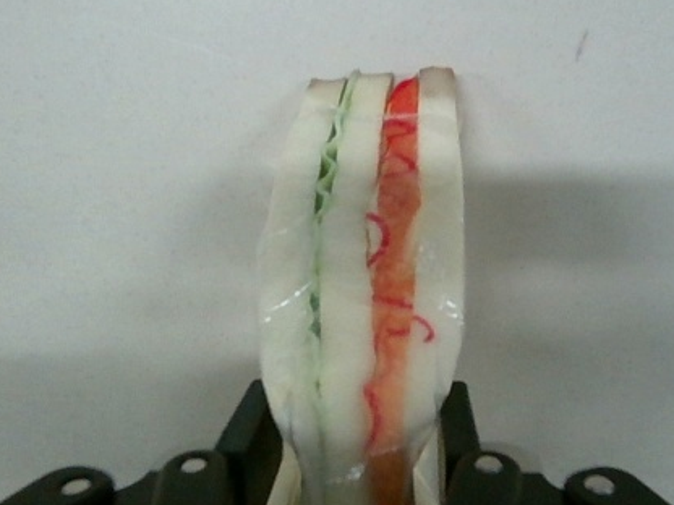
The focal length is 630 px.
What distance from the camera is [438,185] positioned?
147 millimetres

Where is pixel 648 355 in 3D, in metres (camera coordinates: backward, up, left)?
(-0.212, -0.036, -0.109)

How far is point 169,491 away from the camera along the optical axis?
11.6 centimetres

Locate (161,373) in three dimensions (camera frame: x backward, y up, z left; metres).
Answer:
(-0.224, -0.041, 0.059)

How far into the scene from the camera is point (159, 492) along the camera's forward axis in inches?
4.55

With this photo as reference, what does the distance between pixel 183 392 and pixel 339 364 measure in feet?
0.329

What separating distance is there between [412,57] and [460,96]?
0.064ft

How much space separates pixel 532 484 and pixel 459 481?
0.050 ft

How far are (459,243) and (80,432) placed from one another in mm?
158

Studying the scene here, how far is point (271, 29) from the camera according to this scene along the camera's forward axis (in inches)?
7.62

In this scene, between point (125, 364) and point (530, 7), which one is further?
point (125, 364)

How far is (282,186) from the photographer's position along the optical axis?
0.155 meters

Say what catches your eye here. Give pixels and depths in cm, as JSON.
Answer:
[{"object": "tray", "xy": [81, 57], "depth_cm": 20.0}, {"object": "sandwich", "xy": [363, 253], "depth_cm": 14.6}]

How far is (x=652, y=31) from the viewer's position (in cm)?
18.5

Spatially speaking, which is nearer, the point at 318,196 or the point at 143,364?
the point at 318,196

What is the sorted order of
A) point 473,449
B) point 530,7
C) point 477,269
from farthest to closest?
1. point 477,269
2. point 530,7
3. point 473,449

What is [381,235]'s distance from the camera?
0.146 metres

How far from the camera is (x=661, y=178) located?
0.196 m
